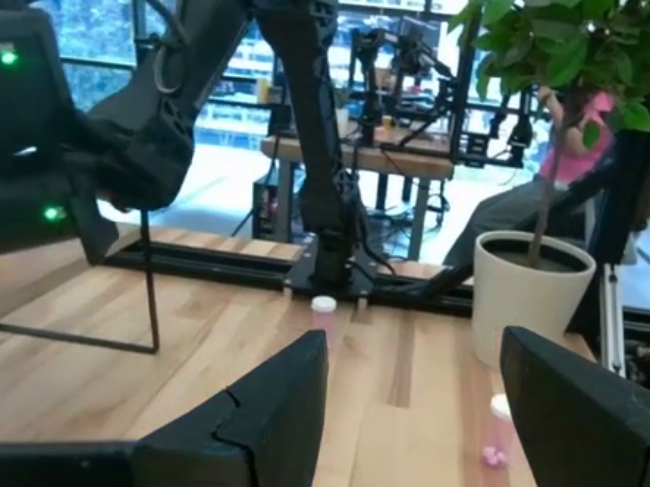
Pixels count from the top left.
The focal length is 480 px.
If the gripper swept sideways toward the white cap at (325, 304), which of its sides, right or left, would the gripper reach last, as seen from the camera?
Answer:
Left
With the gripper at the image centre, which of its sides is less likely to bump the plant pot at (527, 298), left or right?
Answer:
Left
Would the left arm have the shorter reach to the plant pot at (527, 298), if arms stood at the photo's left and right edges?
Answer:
No
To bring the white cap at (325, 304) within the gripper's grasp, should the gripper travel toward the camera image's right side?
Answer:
No
